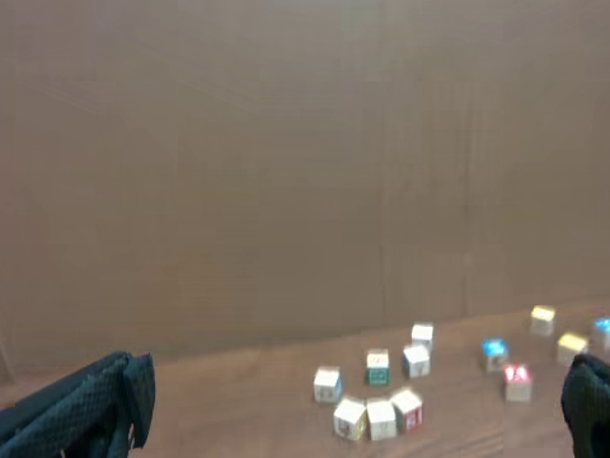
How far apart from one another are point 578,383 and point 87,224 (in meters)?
0.71

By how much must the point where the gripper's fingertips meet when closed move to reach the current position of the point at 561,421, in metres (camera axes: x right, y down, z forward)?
(0.300, 0.199, 0.372)

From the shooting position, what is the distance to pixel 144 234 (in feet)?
2.22

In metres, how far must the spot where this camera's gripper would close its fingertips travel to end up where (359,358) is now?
0.58

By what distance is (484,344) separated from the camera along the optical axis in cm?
58.4

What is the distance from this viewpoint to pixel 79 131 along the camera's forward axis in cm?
63.0

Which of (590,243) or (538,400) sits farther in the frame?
(590,243)

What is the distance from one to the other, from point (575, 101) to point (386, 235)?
14.57 inches

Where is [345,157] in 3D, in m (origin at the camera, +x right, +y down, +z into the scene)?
(0.063, -0.111, 0.636)

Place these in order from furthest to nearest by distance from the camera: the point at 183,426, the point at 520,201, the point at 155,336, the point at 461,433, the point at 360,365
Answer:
the point at 155,336 → the point at 520,201 → the point at 360,365 → the point at 183,426 → the point at 461,433

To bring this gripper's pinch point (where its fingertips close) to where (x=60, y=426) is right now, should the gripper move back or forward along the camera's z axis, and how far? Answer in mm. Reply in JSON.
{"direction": "back", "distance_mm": 23}

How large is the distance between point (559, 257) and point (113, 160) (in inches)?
29.88

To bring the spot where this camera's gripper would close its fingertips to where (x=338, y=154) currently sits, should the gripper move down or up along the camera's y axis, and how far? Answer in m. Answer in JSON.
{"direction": "up", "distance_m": 0.148}

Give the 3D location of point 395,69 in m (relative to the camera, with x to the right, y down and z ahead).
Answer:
(0.135, -0.236, 0.599)

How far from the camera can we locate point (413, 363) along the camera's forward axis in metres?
0.57

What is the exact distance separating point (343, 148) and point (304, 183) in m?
0.08

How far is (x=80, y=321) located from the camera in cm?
72.8

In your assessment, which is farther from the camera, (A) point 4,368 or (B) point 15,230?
(A) point 4,368

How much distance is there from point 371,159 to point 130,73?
1.208 ft

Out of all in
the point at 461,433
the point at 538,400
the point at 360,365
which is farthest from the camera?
the point at 360,365

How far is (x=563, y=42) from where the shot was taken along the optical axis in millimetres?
592

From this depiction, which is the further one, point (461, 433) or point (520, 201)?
point (520, 201)

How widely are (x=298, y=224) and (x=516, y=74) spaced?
41.2 cm

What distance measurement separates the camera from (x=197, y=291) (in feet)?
2.31

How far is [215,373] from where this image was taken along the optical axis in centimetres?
65.7

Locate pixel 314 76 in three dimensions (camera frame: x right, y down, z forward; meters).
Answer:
(0.015, -0.221, 0.602)

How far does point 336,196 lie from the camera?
65.5 centimetres
